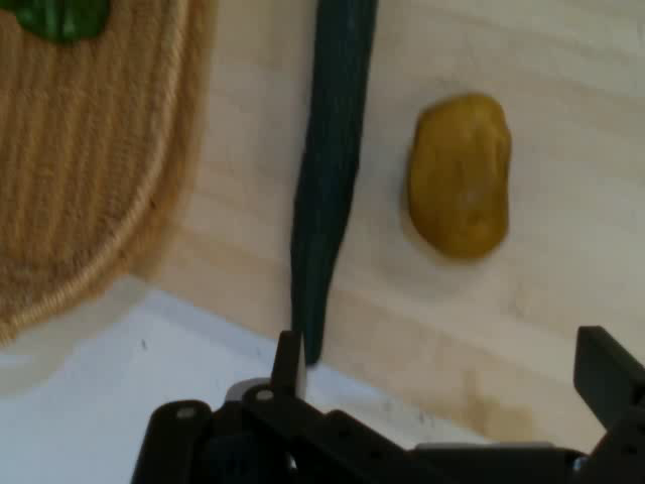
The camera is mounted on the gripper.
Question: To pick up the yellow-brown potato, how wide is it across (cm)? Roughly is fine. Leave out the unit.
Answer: 5

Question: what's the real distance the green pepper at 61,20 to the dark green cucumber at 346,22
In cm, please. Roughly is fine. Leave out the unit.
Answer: 20

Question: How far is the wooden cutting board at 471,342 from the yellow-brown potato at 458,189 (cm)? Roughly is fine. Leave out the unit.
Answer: 9

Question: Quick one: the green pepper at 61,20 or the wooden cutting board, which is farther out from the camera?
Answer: green pepper

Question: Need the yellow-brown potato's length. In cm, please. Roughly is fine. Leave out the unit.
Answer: 9

